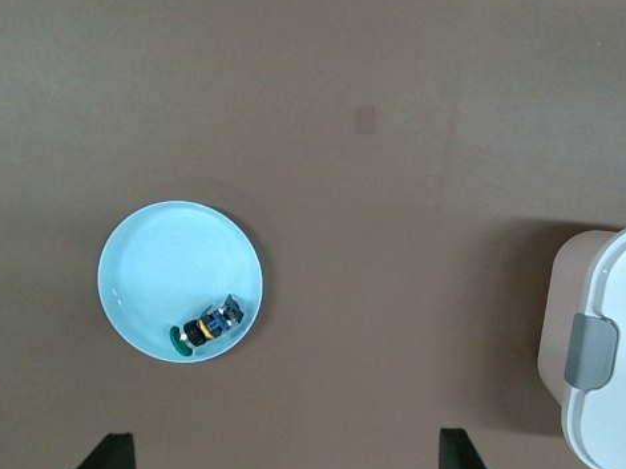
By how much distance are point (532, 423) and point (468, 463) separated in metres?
0.56

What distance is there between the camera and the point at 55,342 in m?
0.61

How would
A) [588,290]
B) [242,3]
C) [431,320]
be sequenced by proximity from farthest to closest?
[431,320], [242,3], [588,290]

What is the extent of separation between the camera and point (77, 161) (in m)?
0.58

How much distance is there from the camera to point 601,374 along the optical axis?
42.8cm

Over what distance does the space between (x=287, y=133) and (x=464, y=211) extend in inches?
8.46

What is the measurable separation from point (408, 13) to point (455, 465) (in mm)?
518

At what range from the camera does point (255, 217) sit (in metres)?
0.58

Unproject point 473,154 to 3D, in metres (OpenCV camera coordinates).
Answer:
(0.177, -0.088, 0.565)

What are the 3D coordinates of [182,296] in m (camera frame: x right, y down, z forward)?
(-0.150, 0.072, 0.595)

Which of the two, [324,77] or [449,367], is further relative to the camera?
[449,367]

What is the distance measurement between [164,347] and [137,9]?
14.71 inches

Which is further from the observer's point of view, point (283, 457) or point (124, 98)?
point (283, 457)

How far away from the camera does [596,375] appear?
42.8 centimetres

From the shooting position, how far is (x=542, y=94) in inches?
21.85

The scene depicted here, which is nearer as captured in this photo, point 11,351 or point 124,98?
point 124,98

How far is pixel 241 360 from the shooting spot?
1.980ft

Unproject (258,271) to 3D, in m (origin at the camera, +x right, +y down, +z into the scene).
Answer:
(-0.060, 0.041, 0.566)

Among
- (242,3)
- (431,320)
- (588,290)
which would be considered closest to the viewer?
(588,290)

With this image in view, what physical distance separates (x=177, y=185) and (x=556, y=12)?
0.45 m

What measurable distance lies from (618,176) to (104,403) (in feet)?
2.13

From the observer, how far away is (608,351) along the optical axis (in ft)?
1.40

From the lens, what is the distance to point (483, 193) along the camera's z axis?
570 millimetres
